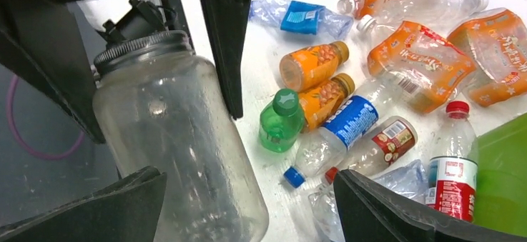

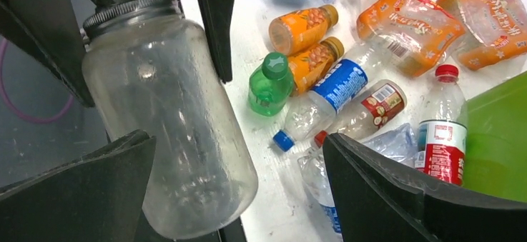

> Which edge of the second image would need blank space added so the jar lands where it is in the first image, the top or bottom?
top
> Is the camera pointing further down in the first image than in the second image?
no
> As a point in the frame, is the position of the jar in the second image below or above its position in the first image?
above
